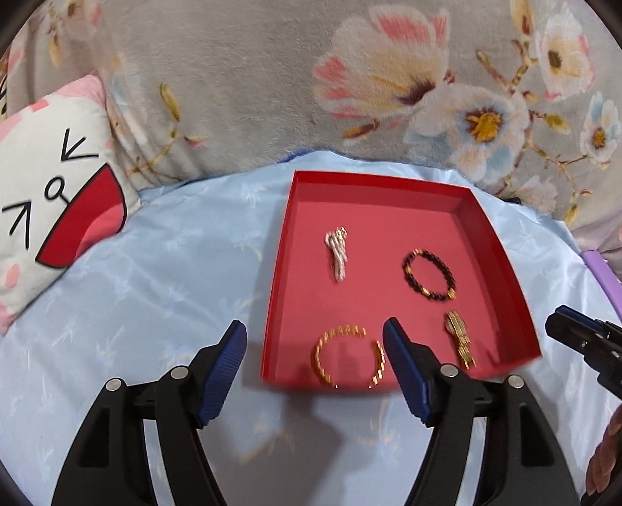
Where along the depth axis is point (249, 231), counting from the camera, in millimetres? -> 303 mm
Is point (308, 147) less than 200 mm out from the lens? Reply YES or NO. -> NO
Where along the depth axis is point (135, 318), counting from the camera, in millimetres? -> 208 mm
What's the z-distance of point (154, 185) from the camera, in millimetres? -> 393 mm
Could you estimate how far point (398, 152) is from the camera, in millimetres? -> 350 mm
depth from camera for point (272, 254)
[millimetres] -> 279 mm
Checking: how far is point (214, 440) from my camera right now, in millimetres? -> 136 mm
